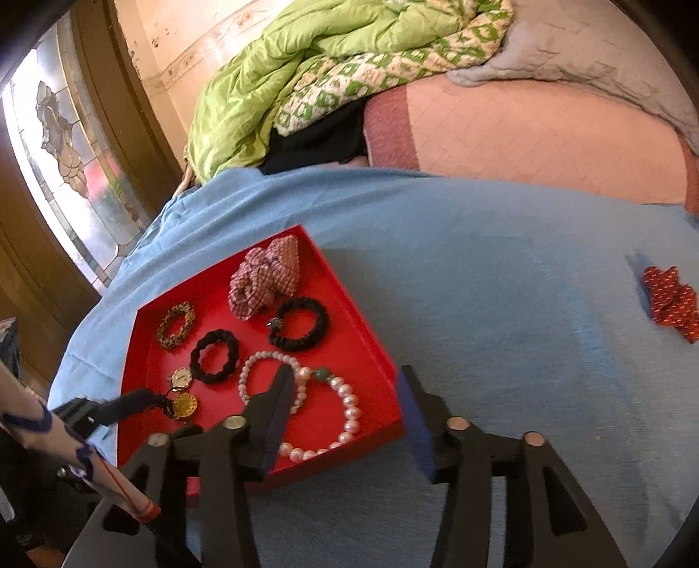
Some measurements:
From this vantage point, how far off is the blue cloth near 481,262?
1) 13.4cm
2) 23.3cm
2
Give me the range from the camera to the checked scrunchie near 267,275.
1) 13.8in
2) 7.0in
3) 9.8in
3
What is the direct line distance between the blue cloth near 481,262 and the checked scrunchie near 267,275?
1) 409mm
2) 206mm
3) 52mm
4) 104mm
2
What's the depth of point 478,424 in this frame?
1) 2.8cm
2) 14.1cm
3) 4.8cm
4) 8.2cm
2
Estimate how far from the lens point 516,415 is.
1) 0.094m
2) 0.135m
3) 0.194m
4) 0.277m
2
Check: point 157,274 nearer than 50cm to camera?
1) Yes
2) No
1
